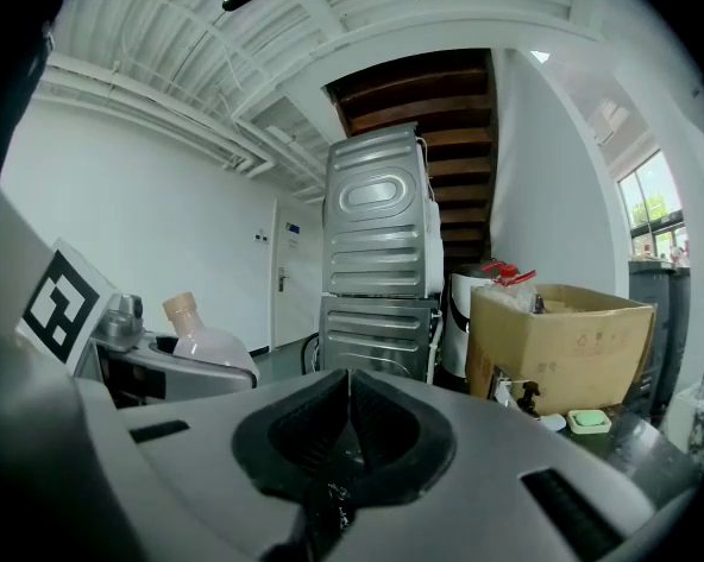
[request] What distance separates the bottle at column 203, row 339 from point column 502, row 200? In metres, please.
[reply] 2.28 metres
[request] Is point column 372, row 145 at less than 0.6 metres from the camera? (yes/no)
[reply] No
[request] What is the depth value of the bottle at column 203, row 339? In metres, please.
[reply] 0.12 metres
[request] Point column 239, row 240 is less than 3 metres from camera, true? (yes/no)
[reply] Yes
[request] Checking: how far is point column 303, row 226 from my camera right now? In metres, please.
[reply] 2.79 metres
